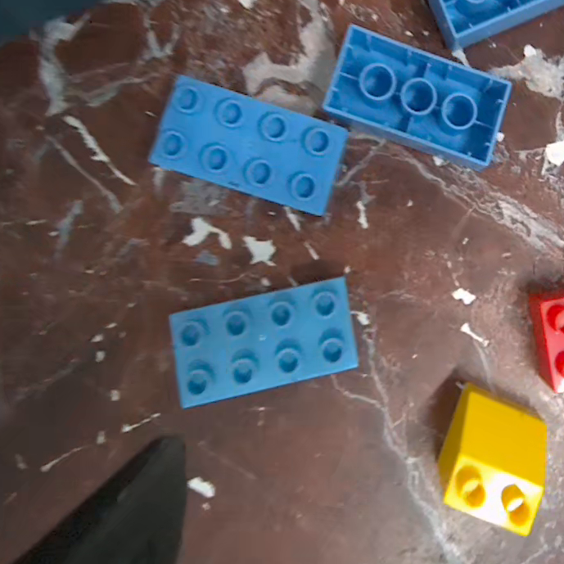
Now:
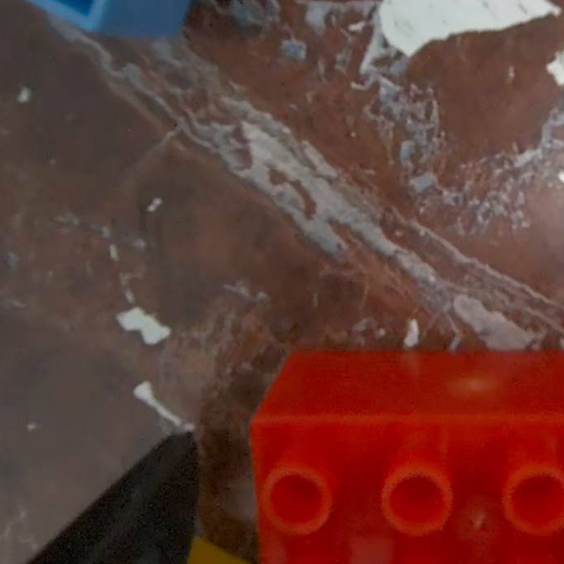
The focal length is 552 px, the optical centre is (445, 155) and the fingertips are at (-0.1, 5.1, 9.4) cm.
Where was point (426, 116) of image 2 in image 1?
out of view
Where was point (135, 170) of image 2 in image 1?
[457, 227]
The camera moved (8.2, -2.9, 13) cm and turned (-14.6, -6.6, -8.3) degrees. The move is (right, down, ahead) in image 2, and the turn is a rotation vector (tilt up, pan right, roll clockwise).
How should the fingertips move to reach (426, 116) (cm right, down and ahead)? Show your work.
Match in image 1: out of view, so can't triangulate
Depth by eye ≈ 8.9 cm
Right of the camera = (x − centre x) × depth / focal length = (426 − 445) × 8.9 / 552 = -0.3 cm
Down from the camera = (y − centre y) × depth / focal length = (116 − 155) × 8.9 / 552 = -0.6 cm
Offset = (right, down, depth) − fingertips = (-0.3, -0.6, 8.9) − (-0.1, 5.1, 9.4) = (-0.2, -5.7, -0.5) cm
Is that point where the fingertips would close? no
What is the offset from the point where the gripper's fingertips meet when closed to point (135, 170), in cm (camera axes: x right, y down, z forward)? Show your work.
Match in image 1: (457, 227)
Lens distortion: small
Corrected for the turn = (457, 227) rotated by (14.6, 6.6, 8.3) degrees = (521, 92)
Disparity in x = 521 − 135 = 386 px
Pixels from centre = 521 − 445 = 76 px
Depth = (focal length × move right − pixels from centre × move ahead) / disparity = (552 × 8.2 − 76 × 13) / 386 = (4526.4 − 988) / 386 = 3538.4 / 386 = 9.2 cm
Right of the camera = (x − centre x) × depth / focal length = (135 − 445) × 9.2 / 552 = -5.2 cm
Down from the camera = (y − centre y) × depth / focal length = (170 − 155) × 9.2 / 552 = 0.2 cm
Offset = (right, down, depth) − fingertips = (-5.2, 0.2, 9.2) − (-0.1, 5.1, 9.4) = (-5.1, -4.9, -0.2) cm
Is that point where the fingertips would close? no
